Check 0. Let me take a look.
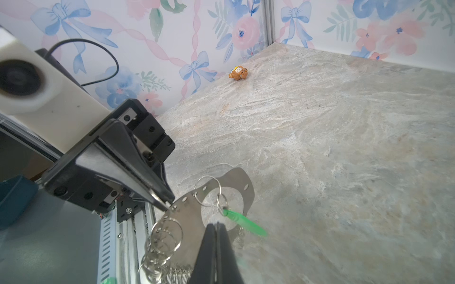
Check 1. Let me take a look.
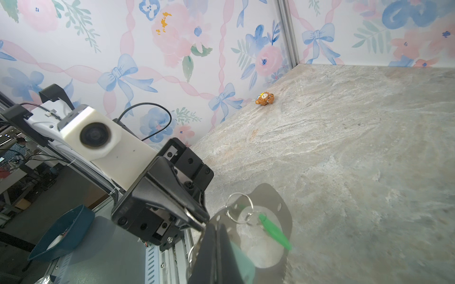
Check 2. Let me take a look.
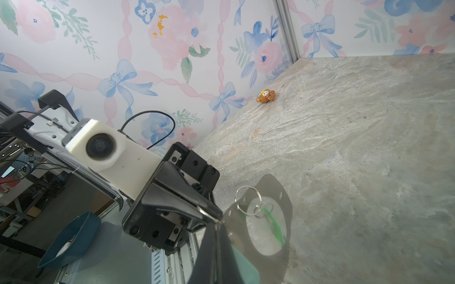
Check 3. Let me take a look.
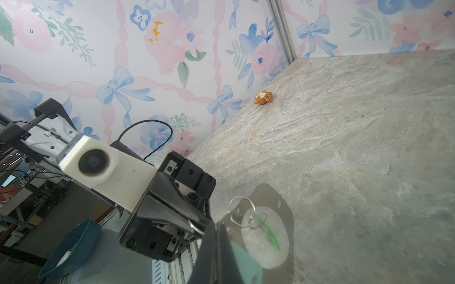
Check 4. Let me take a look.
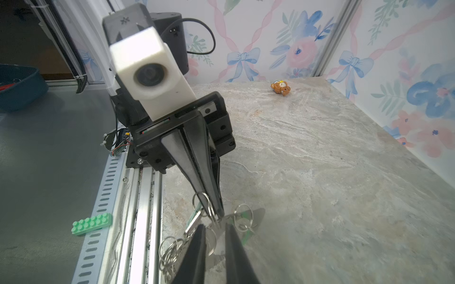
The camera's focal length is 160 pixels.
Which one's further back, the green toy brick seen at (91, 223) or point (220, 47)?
Point (220, 47).

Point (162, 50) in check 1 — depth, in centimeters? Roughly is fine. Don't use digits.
Fifty-nine centimetres.

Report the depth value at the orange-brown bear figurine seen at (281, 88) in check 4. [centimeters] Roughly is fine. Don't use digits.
Sixty-one centimetres.

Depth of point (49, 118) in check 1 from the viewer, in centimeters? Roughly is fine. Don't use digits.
Thirty centimetres.

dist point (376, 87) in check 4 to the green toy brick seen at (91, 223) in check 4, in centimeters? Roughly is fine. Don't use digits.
Ninety-one centimetres.

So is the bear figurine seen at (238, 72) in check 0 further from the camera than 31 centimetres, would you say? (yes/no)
Yes.

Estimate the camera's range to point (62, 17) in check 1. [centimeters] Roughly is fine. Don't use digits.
Forty-seven centimetres.

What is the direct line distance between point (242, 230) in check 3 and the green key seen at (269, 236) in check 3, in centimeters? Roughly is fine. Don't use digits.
Six centimetres.

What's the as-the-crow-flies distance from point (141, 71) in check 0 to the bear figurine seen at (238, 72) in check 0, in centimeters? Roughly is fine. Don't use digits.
Thirty-seven centimetres.

